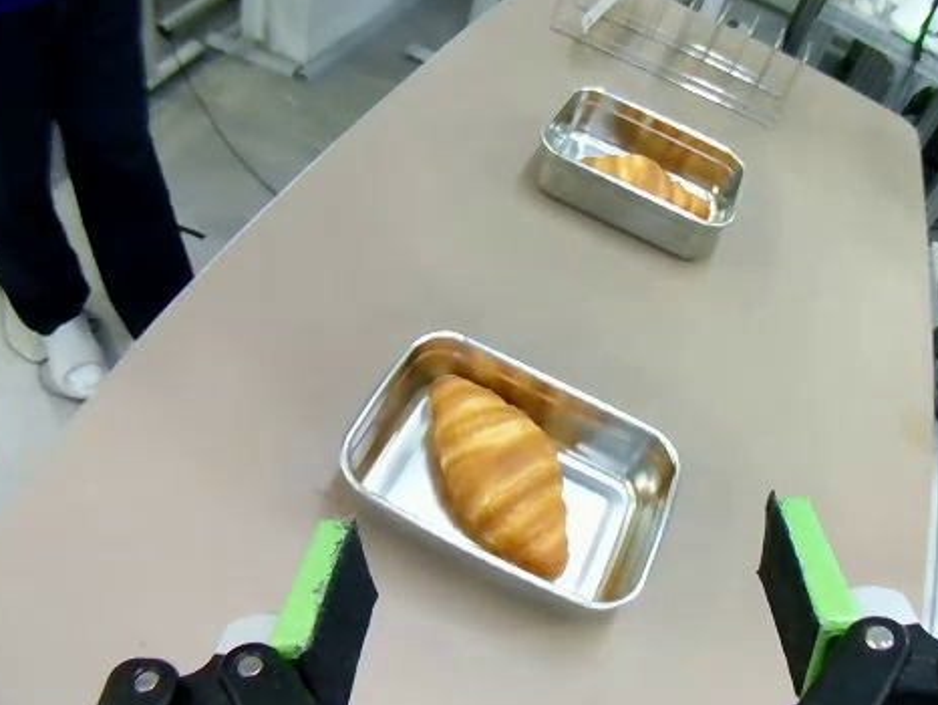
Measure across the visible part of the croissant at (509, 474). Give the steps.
True size ~ 7.2 cm
Edge pixels: (442, 488), (559, 465)
Size in pixels = sqrt((559 - 442)**2 + (488 - 465)**2) = 119 px
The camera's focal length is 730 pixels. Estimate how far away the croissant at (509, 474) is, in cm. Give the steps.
Distance = focal length * true size / size in pixels = 730 * 7.2 / 119 = 44.2 cm
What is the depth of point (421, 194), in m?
0.615
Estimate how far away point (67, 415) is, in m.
1.258
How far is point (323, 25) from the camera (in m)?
2.183
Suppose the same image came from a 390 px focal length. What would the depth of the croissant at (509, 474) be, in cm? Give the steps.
Distance = focal length * true size / size in pixels = 390 * 7.2 / 119 = 23.6 cm
